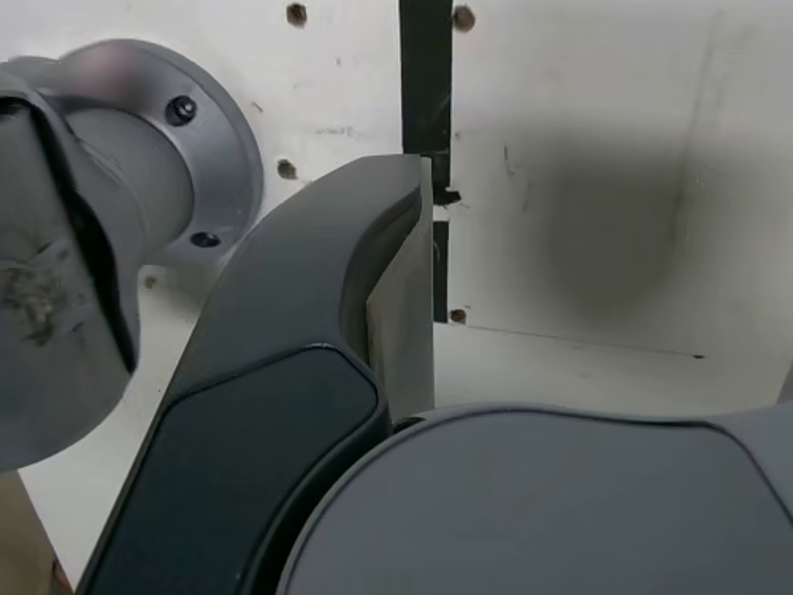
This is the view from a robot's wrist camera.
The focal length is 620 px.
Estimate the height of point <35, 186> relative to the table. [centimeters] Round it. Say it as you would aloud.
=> Ten centimetres
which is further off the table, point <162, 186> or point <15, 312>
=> Point <15, 312>
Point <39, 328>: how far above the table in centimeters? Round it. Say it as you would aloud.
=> Twelve centimetres
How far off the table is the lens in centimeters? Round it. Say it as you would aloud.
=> Twenty-four centimetres
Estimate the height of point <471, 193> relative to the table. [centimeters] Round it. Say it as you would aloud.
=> Zero centimetres
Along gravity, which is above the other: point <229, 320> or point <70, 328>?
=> Point <229, 320>
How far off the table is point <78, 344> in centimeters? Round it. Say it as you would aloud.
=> Eleven centimetres
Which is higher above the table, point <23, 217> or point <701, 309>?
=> Point <23, 217>
